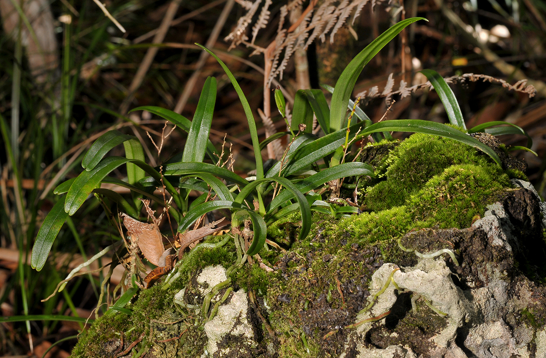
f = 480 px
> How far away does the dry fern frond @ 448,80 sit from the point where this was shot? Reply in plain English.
The dry fern frond @ 448,80 is at a depth of 398 millimeters.
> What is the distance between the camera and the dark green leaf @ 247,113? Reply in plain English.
The camera sees the dark green leaf @ 247,113 at a depth of 328 millimeters.
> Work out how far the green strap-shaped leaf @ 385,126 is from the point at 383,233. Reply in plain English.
A straight line from the green strap-shaped leaf @ 385,126 to the point at 383,233 would be 76 millimeters long.
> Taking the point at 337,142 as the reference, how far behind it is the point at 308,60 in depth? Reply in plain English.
Relative to the camera, the point at 308,60 is deeper than the point at 337,142 by 203 millimeters.
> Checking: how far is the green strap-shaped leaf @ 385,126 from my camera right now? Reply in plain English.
Measured from the camera, the green strap-shaped leaf @ 385,126 is 325 millimeters away.
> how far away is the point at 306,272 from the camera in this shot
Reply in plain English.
The scene depth at the point at 306,272 is 296 millimeters.
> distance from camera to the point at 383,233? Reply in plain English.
The distance from the camera to the point at 383,233 is 293 millimeters.
